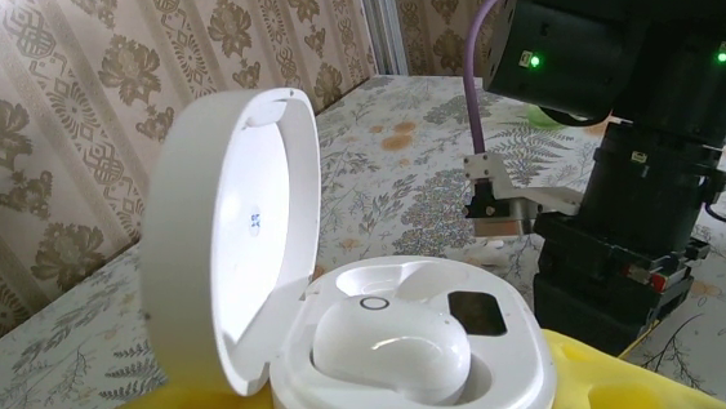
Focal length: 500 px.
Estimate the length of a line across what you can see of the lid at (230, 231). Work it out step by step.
True size ≈ 3.5 cm
Edge pixels: (208, 389), (250, 92)
Apparent size = √((250 - 208)² + (389 - 92)²) = 300 px
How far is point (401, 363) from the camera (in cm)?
6.2
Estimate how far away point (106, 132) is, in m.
0.510
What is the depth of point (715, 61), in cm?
22.7
